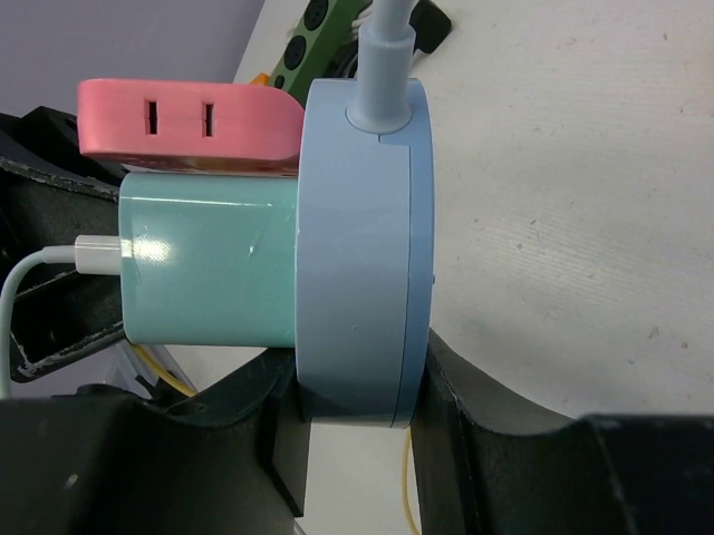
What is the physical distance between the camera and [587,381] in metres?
0.26

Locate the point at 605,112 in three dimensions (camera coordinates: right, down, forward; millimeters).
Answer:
(157, -107, 285)

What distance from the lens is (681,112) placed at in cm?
25.5

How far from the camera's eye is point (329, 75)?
0.47m

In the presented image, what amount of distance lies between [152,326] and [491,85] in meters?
0.33

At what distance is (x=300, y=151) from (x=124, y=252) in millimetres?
46

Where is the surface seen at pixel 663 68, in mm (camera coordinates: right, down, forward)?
(183, -127, 267)

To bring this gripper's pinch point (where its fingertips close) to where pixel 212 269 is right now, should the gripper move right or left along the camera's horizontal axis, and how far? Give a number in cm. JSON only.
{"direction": "left", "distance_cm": 3.4}

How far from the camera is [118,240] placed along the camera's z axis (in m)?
0.11

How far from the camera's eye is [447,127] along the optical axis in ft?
1.21

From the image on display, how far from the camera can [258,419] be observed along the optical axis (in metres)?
0.07

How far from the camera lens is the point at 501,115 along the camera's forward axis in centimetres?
33.7

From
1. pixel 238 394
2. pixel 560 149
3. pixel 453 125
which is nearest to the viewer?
pixel 238 394

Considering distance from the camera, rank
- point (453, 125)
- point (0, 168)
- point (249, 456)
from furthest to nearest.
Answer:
1. point (453, 125)
2. point (0, 168)
3. point (249, 456)

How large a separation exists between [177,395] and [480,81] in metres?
0.50

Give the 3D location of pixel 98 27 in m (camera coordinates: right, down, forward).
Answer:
(-0.351, -0.325, 0.569)

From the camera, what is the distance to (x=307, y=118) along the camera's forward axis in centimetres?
9.9

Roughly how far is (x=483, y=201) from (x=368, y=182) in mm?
255

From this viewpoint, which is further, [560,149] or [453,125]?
[453,125]

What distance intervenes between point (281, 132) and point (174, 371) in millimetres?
565

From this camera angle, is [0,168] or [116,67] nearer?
[0,168]

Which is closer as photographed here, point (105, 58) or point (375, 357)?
point (375, 357)

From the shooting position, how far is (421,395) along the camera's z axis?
0.08m

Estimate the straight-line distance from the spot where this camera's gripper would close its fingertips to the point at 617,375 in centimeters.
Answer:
17.9

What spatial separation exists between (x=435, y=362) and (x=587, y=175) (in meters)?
0.24

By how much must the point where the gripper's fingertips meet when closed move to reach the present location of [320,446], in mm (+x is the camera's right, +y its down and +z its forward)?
(-38, 133, 234)

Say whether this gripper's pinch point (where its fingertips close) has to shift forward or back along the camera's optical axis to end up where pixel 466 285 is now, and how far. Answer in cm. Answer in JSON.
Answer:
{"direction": "forward", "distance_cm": 17.4}
